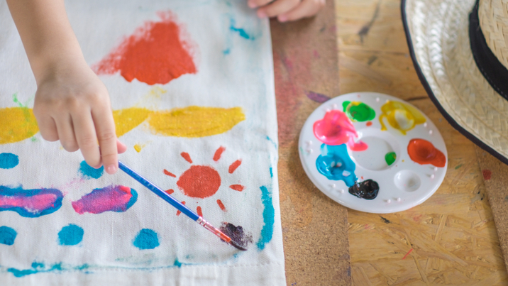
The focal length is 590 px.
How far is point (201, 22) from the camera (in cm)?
74.7
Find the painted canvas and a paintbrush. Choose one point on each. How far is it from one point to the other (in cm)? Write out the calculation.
Painted canvas: at (163, 129), depth ≈ 67.2 cm
Paintbrush: at (179, 206), depth ≈ 62.5 cm
Offset across the image ≈ 8.2 cm
Depth offset = 67.2 − 62.5 = 4.7 cm
Straight-line distance = √(offset across the image² + depth offset²) = √(8.2² + 4.7²) = 9.5 cm
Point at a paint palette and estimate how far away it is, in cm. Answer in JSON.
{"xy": [373, 152], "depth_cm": 67.4}
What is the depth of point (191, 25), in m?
0.74
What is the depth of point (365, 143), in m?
0.68
